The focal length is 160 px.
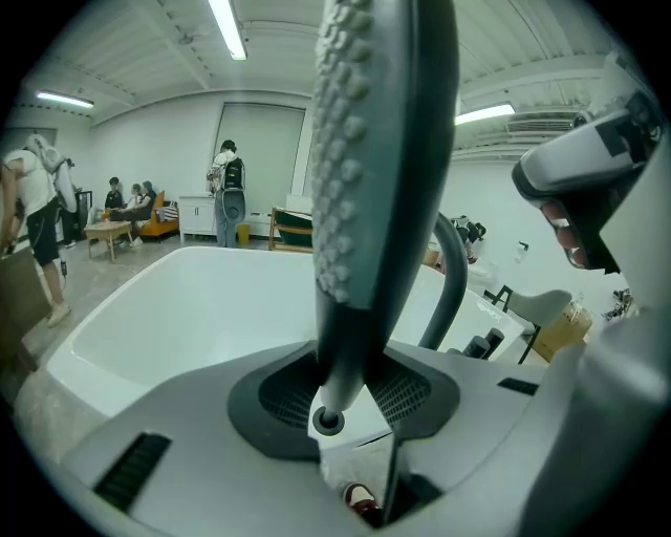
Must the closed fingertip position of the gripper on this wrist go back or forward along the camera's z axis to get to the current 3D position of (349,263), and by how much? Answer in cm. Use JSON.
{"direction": "back", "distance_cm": 4.9}

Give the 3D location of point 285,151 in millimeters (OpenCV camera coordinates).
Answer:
(-943, -2080, 2429)

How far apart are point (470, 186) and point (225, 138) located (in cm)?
478.3

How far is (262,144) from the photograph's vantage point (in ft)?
7.405

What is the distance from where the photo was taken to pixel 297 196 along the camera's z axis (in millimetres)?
1790

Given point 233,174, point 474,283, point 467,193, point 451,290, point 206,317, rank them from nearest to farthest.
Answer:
1. point 451,290
2. point 206,317
3. point 233,174
4. point 474,283
5. point 467,193

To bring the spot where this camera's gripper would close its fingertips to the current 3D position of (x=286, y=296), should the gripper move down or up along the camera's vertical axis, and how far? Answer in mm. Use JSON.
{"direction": "down", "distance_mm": 102}

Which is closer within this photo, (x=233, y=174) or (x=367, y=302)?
(x=367, y=302)

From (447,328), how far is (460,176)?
4.147m

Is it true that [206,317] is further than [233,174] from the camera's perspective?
No

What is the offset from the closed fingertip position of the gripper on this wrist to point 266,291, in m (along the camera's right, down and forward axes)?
(-0.363, 0.071, 0.638)

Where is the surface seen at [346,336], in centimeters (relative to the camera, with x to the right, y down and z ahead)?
(0.4, 3.2, 6.9)

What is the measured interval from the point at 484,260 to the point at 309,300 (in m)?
3.074

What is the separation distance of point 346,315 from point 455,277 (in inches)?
5.61

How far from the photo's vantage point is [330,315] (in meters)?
0.068

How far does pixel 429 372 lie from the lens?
62mm

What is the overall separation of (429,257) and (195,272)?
115.29 inches

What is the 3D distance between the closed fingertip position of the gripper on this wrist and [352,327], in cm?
5.0

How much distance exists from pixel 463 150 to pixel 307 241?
3475mm

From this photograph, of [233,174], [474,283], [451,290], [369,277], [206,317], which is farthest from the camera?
[474,283]

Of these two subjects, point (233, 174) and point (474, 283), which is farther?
point (474, 283)

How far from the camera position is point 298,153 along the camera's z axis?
7.946ft

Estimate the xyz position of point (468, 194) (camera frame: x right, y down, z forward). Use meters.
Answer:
(2.699, -1.488, 2.573)

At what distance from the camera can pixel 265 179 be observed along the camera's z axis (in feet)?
8.346

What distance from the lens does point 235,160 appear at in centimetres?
157.9

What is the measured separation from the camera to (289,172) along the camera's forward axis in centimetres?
261.3

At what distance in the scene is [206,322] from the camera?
608mm
